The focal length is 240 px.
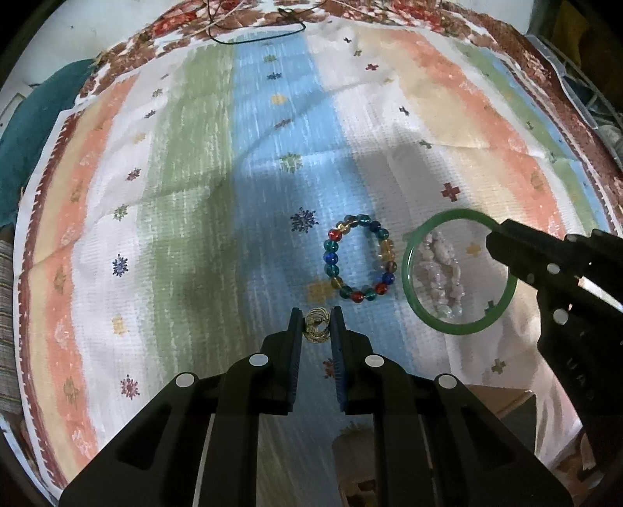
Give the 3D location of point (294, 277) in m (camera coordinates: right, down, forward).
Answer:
(-0.016, 0.015, 0.181)

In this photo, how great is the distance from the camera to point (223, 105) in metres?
0.238

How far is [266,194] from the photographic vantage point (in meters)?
0.200

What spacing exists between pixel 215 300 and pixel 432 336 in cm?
17.1

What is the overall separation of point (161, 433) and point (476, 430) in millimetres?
90

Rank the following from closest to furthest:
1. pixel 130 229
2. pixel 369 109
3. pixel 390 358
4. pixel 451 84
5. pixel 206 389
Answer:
1. pixel 206 389
2. pixel 390 358
3. pixel 130 229
4. pixel 369 109
5. pixel 451 84

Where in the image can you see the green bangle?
[428,320]

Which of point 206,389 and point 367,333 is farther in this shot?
point 367,333

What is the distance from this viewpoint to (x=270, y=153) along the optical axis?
0.211 m

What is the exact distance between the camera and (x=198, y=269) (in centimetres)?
17.9

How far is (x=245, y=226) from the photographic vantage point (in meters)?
0.192

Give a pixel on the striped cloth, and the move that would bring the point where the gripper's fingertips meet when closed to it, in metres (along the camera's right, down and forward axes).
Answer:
(194,195), offset (-0.113, -0.093, 0.069)

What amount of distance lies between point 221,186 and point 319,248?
10.8cm

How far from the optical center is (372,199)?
197mm

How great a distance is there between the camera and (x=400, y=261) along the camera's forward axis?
182 mm

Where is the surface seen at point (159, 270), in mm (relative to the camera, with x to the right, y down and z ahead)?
(-136, 11, 177)

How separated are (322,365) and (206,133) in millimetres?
260

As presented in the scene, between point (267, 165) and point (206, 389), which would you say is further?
point (267, 165)

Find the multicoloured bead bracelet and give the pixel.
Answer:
(359, 257)

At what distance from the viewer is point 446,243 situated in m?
0.185
